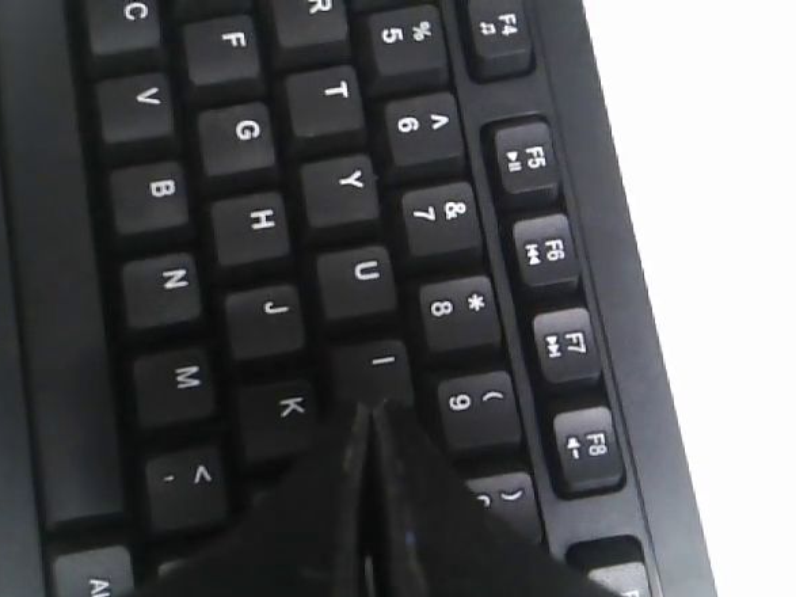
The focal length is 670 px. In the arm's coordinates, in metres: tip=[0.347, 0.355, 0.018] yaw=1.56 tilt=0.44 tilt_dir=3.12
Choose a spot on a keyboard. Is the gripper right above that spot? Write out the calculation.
Keyboard: pixel (261, 216)
Where the gripper would land: (368, 479)
Error right in the picture: about -0.022 m
Error up in the picture: about 0.050 m
Picture right, in the arm's axes = (cos(yaw), sin(yaw)) = (cos(1.56), sin(1.56)) = (0.011, 1.000)
Picture up, in the arm's axes = (-sin(yaw), cos(yaw)) = (-1.000, 0.011)
Move = error right * picture right + error up * picture up = -0.022 * (0.011, 1.000) + 0.050 * (-1.000, 0.011) = (-0.050, -0.021) m
New position = tip + move = (0.347, 0.355) + (-0.050, -0.021) = (0.297, 0.334) m
Distance to move = sqrt((-0.050)^2 + (-0.021)^2) = 0.054 m
Lined up (within 0.02 m)? 0.054 >= 0.02, so no
